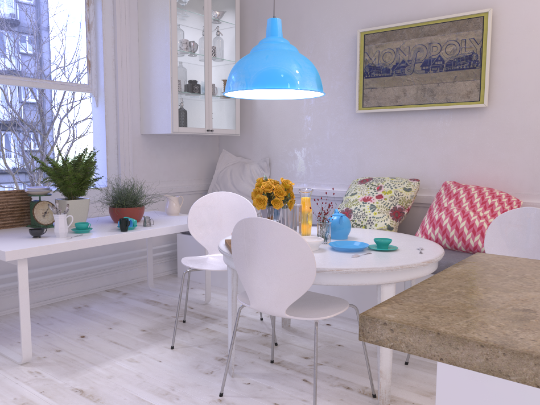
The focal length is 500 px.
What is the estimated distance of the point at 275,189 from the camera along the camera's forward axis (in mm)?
2554

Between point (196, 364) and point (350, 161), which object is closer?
point (196, 364)

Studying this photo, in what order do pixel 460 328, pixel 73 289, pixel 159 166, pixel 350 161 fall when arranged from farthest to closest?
pixel 159 166 → pixel 350 161 → pixel 73 289 → pixel 460 328

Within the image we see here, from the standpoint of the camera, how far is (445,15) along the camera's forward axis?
3540 mm

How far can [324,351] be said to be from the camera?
9.16 ft

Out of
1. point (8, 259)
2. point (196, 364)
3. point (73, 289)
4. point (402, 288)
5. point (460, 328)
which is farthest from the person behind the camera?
point (73, 289)

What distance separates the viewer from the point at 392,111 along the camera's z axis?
377 centimetres

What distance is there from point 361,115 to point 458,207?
3.80 feet

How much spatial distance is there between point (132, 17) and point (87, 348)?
8.69ft

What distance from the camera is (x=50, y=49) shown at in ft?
12.2

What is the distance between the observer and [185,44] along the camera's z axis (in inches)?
159

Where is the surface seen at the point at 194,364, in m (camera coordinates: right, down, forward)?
(-0.39, 0.84, 2.61)

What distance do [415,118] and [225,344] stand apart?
2132mm

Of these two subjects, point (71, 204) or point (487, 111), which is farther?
point (487, 111)

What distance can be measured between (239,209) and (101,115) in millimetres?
1596

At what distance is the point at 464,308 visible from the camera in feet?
2.85

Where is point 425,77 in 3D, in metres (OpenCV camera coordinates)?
(1.10, -0.89, 3.60)

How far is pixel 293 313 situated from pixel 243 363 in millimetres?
672

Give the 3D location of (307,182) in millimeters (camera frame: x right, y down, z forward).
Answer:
(324, -174, 4364)

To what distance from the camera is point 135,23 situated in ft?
13.5

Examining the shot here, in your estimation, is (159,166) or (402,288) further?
(159,166)

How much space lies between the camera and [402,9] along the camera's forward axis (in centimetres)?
373

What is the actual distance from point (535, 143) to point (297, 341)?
197 centimetres
